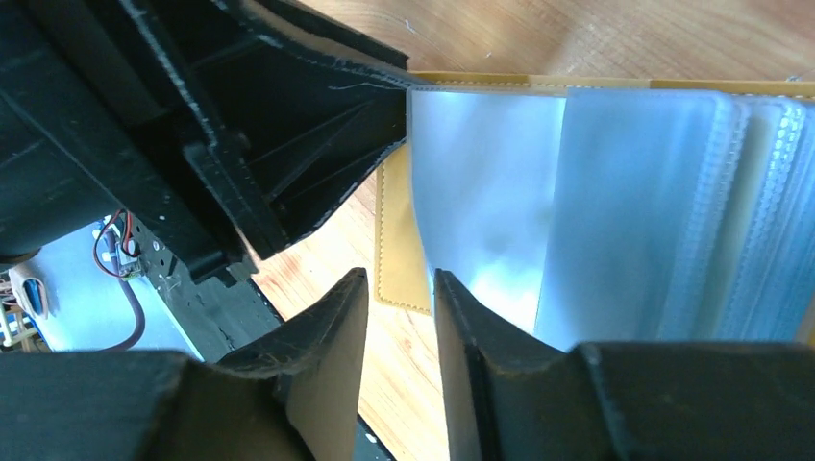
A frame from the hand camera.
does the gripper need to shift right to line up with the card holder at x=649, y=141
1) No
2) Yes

2

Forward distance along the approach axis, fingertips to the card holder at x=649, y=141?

11 millimetres

